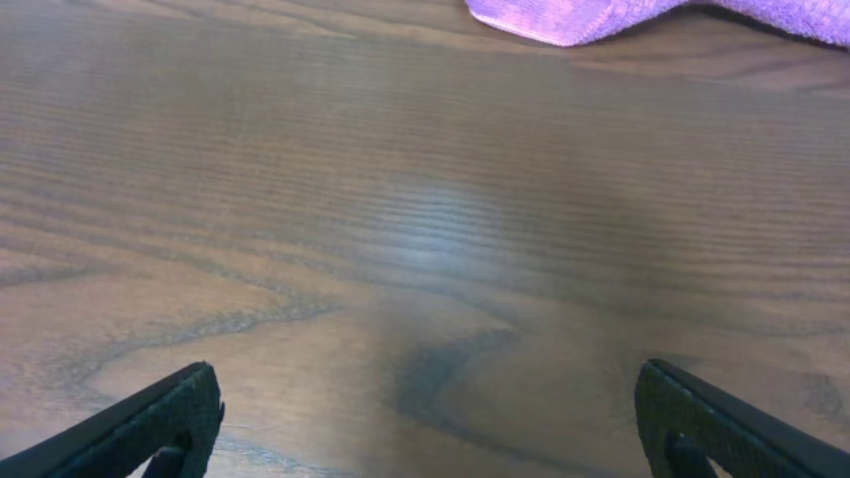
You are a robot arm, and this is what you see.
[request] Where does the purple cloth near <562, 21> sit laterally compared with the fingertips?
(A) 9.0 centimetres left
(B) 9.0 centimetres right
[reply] B
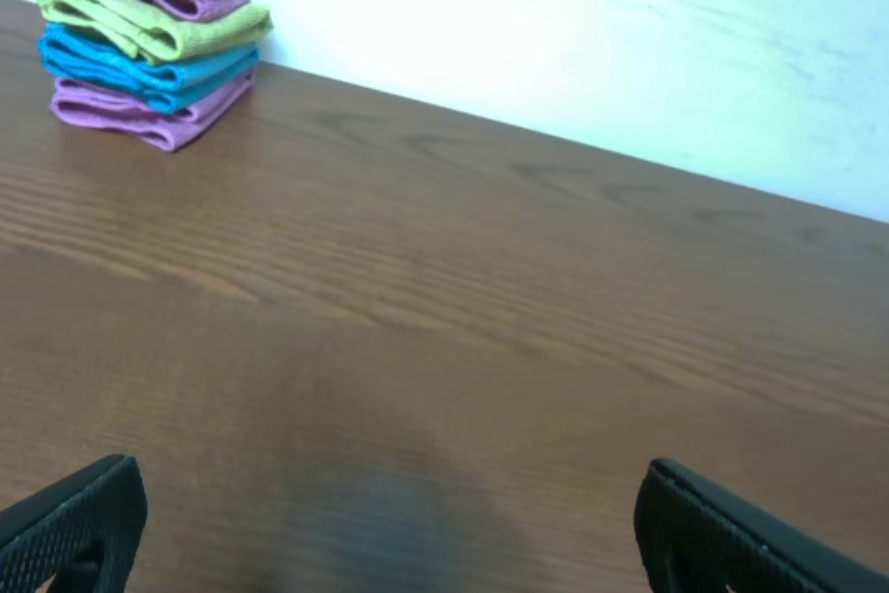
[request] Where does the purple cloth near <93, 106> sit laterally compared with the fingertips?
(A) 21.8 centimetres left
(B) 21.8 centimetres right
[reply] A
